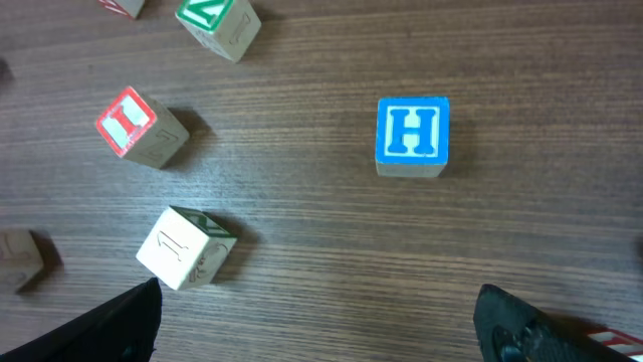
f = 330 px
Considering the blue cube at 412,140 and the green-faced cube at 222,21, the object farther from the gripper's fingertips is the green-faced cube.
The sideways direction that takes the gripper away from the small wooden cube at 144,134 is right.
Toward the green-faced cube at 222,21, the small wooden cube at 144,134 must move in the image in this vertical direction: up.
